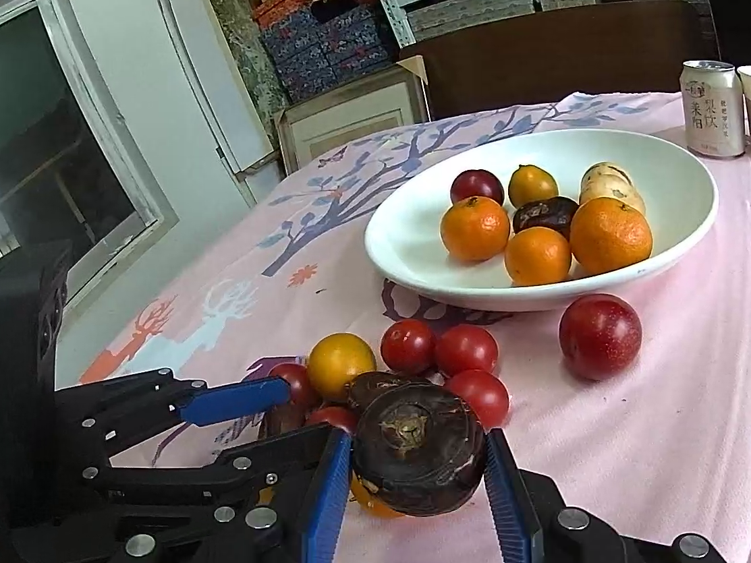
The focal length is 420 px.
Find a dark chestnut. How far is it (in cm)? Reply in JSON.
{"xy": [418, 446], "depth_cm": 11.4}
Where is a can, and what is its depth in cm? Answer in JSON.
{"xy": [714, 117], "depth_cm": 26.6}
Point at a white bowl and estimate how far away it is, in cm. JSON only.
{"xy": [403, 242], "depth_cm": 30.9}
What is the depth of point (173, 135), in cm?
112.8
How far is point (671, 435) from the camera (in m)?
0.146
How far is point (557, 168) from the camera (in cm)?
33.8
